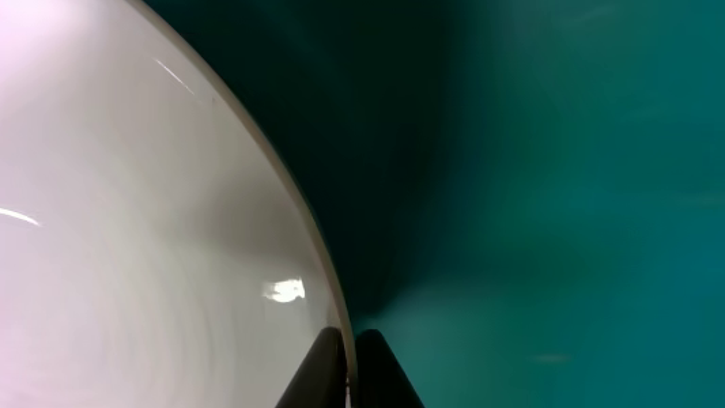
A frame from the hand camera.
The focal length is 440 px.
estimated depth of the spot at (148, 361) = 11.5 cm
camera range to the spot at (65, 241) = 10.7 cm
the spot at (304, 41) depth estimate = 8.6 cm
proximity winner the spot at (55, 279) vs the spot at (532, 131) = The spot at (532, 131)
d(the spot at (304, 41), the spot at (55, 279)) = 8.9 cm
the spot at (460, 323) depth estimate = 10.6 cm
